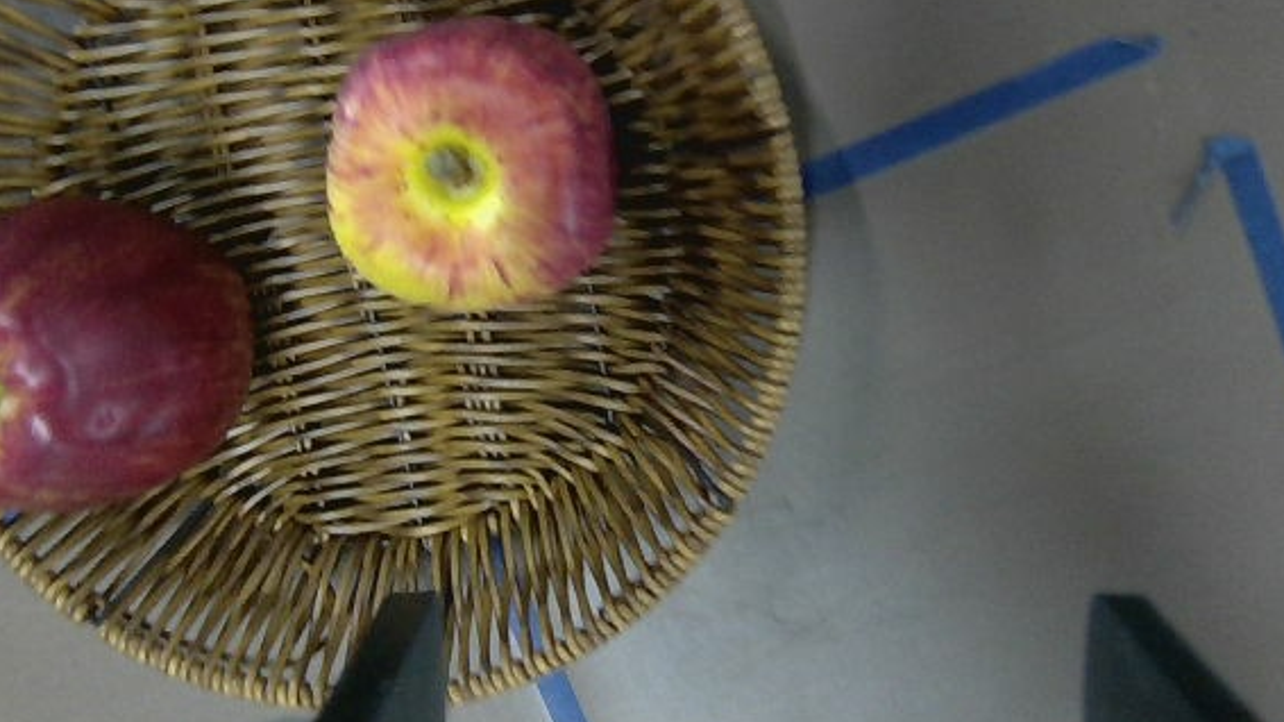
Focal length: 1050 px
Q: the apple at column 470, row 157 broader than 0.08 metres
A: no
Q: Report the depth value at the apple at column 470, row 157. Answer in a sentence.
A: It's 0.222 metres away.
